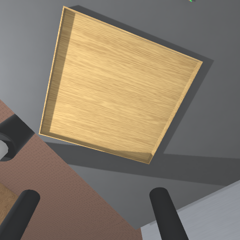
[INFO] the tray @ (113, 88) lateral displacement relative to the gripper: Right by 0.018 m.
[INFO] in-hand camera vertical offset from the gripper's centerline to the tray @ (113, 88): Up by 0.015 m.
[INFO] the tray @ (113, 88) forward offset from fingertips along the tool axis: 0.301 m.
